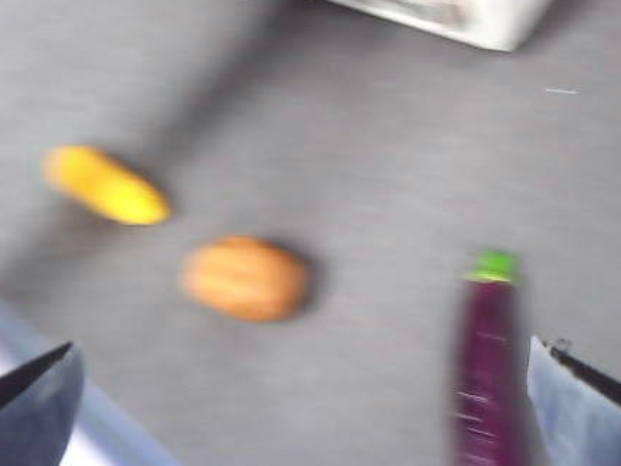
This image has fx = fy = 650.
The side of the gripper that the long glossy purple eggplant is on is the right.
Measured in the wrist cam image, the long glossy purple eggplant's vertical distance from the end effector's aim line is 19 cm down.
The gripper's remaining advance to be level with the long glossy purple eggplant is 21 cm.
